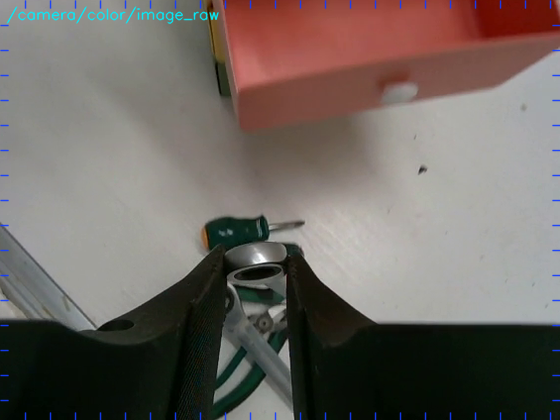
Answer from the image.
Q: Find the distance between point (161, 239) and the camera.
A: 371mm
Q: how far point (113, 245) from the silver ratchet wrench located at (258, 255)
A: 279mm
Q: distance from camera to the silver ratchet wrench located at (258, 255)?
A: 131mm
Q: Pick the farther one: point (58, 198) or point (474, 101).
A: point (474, 101)
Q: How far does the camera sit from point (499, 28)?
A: 254mm
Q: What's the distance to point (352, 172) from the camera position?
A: 402mm
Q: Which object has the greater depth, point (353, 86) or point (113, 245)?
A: point (113, 245)
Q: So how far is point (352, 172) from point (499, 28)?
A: 182mm
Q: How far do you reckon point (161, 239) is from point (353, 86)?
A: 240mm
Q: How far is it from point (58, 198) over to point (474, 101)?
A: 446mm
